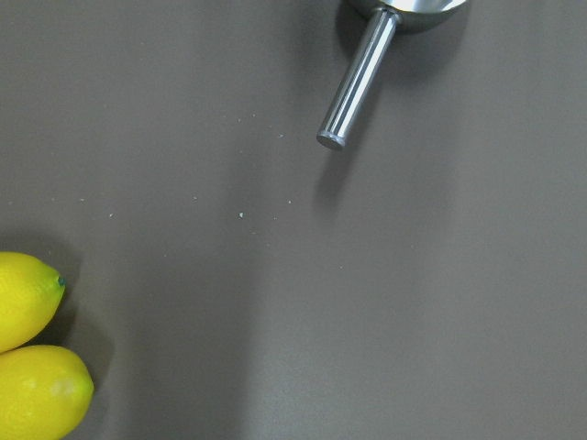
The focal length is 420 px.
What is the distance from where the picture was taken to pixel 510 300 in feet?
1.021

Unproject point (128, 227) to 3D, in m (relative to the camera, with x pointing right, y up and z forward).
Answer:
(-0.125, -0.007, 0.319)

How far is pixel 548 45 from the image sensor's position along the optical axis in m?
0.314

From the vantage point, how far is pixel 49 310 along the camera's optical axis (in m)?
0.285

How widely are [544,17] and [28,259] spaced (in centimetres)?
40.8

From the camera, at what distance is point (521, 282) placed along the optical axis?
31.1 centimetres

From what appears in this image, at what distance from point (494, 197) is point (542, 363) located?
4.98 inches

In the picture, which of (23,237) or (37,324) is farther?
(23,237)

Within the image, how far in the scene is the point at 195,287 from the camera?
31.7 centimetres

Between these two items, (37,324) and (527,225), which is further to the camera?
(527,225)

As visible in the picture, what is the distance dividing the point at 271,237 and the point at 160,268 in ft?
0.283

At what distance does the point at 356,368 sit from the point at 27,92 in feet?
1.065

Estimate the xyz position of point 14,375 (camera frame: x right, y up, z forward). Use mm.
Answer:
(-173, -97, 261)

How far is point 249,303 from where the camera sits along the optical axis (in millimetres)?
316

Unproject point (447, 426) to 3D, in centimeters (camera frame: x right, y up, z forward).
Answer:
(11.2, -15.3, 31.1)

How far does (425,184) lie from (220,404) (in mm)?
223

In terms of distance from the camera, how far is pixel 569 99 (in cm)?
31.3

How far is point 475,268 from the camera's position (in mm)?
312

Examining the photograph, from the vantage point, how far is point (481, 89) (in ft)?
1.033

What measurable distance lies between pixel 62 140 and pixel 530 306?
370 millimetres
